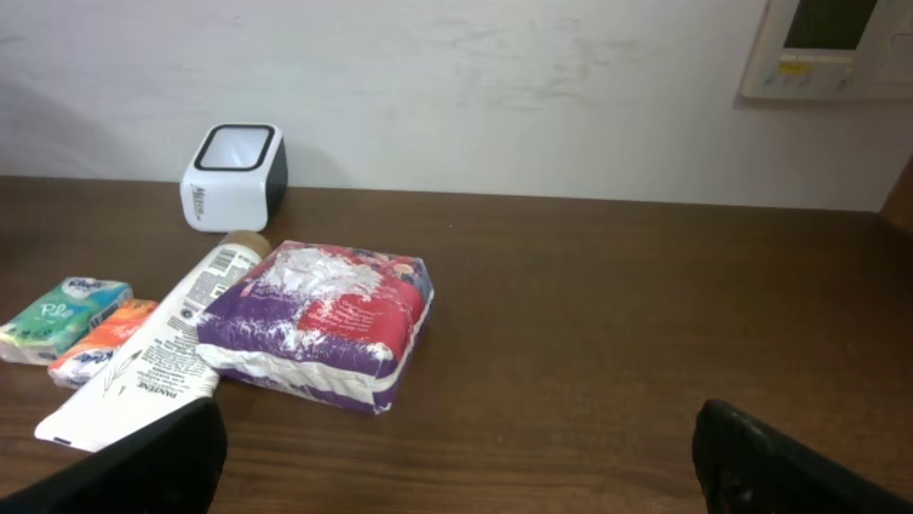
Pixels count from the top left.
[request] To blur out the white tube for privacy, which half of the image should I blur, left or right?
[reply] Left
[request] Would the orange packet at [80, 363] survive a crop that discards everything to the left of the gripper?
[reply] No
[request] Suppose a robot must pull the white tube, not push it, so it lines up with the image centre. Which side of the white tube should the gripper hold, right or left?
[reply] Right
